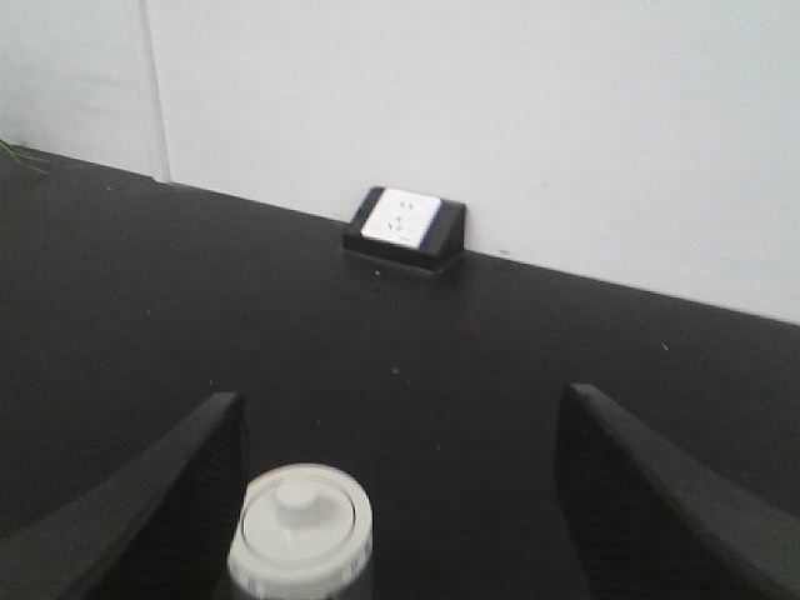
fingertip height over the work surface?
27.6cm
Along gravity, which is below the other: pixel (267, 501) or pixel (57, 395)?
pixel (57, 395)
